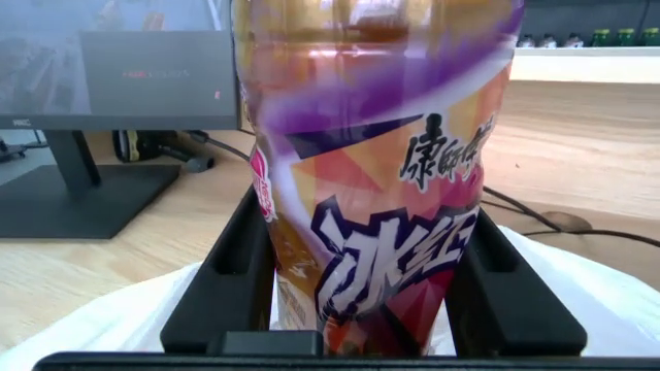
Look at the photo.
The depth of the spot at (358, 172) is 6.3cm.
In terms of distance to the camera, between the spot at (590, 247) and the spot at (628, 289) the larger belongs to the spot at (590, 247).
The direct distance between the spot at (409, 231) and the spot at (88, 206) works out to 44.3cm.
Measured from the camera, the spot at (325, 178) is 6.5cm away.
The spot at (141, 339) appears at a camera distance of 15.3cm.
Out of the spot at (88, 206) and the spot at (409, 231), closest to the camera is the spot at (409, 231).
